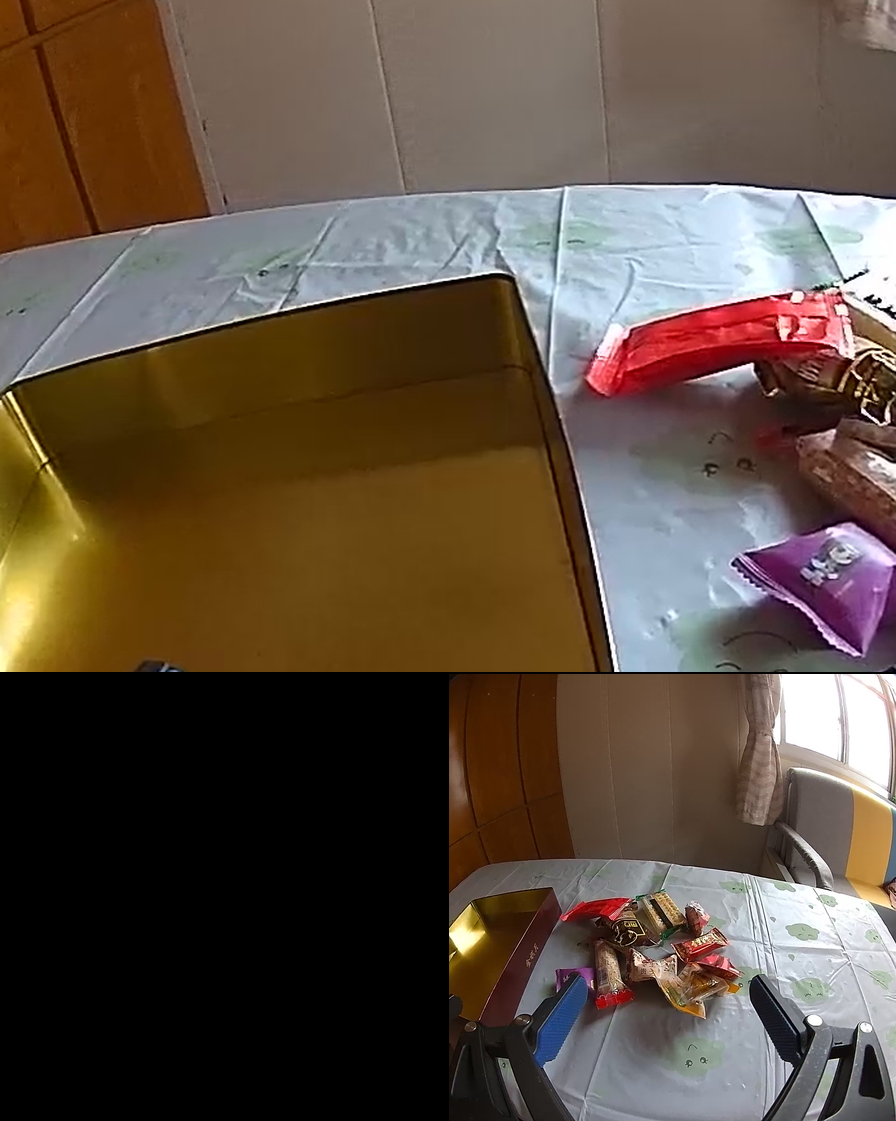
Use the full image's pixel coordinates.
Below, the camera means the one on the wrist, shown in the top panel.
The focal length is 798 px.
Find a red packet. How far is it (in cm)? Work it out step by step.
Pixel: (715, 339)
Opposite edges: (589, 365), (848, 318)
Size in pixels = √((848 - 589)² + (365 - 318)²) = 263 px
Real size ≈ 11.8 cm
Distance from the camera = focal length · real size / size in pixels = 798 · 11.8 / 263 = 35.8 cm
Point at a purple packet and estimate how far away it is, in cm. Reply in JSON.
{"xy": [838, 581], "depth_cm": 23.9}
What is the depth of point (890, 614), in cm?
24.4
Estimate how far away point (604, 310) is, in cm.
41.6
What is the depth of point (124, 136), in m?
1.175
